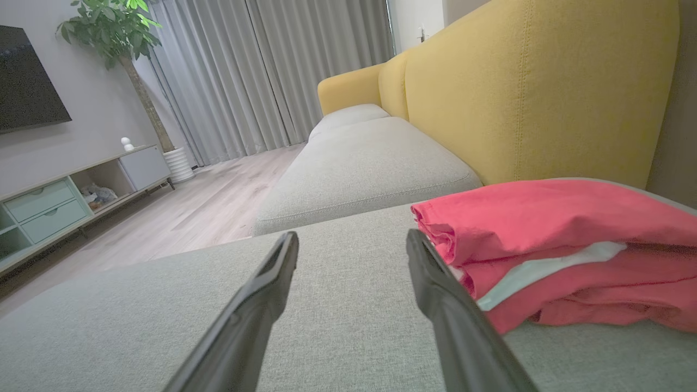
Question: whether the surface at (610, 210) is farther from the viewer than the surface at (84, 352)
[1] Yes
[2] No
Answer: 2

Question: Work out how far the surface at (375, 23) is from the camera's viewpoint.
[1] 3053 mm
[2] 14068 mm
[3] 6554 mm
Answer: 1

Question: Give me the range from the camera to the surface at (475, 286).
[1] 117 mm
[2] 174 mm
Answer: 2

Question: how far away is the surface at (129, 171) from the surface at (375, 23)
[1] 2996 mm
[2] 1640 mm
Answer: 1

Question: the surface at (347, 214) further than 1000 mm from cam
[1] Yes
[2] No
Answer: 2

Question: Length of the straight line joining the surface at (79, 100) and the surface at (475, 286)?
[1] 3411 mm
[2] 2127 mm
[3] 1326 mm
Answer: 1

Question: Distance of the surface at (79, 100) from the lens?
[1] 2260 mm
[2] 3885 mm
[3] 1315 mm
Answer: 1

